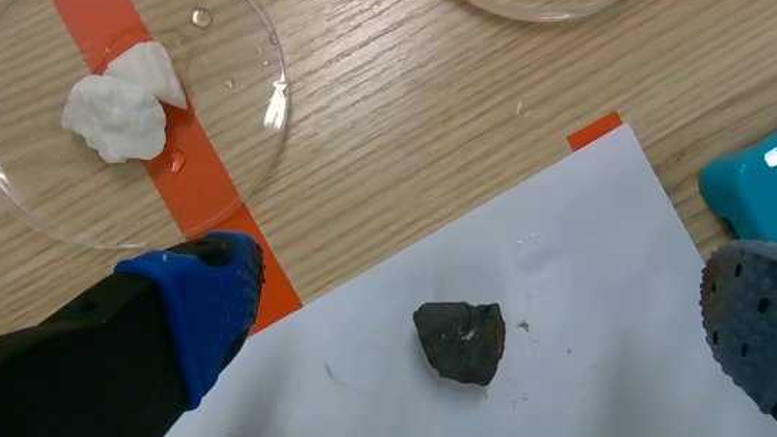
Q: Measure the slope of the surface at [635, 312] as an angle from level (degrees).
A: approx. 1 deg
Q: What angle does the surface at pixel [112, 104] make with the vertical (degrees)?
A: approx. 78 deg
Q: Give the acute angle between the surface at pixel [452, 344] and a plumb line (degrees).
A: approx. 74 deg
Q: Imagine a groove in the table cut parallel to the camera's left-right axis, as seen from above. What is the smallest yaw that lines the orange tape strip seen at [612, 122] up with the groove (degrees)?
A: approx. 27 deg
